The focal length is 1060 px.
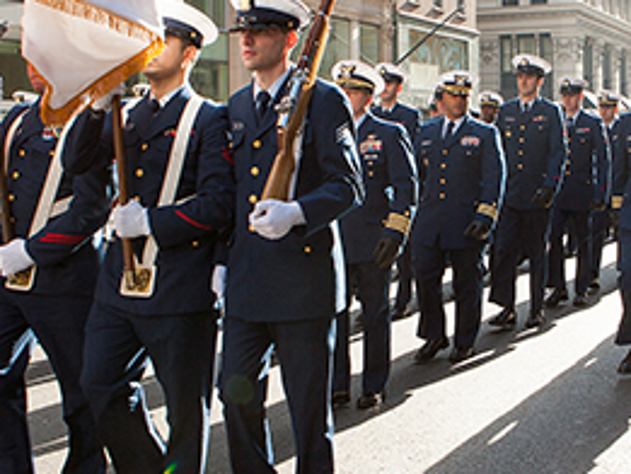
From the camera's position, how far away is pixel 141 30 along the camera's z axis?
167 inches

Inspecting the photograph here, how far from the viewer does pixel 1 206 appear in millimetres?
4658

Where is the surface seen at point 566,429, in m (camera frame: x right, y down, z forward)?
(1.40, 1.08, 5.84)

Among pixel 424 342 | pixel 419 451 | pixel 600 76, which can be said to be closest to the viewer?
pixel 419 451

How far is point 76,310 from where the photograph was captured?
4.69 m

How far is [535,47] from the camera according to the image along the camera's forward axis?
6143cm

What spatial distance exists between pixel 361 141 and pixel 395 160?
39cm

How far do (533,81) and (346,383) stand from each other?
411cm

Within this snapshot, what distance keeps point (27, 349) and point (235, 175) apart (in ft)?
4.61

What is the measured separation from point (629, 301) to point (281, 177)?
4.12 meters

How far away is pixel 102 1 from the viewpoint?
14.2 ft

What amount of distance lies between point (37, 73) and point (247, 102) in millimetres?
854

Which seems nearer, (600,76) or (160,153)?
(160,153)

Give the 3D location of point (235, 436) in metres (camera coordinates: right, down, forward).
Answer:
(-0.30, 0.77, 4.20)

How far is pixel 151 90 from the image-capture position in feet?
14.5

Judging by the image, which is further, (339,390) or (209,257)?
(339,390)

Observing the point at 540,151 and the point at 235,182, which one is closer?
the point at 235,182

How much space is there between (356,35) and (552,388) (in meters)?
29.1

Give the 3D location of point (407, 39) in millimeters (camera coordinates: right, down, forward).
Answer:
(3281, -7043, 37786)

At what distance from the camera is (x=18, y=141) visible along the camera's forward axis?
15.7 ft

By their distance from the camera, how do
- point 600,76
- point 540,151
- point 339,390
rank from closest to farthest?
point 339,390 → point 540,151 → point 600,76

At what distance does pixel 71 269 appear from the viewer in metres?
4.67

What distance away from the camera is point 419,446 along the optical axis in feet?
18.4
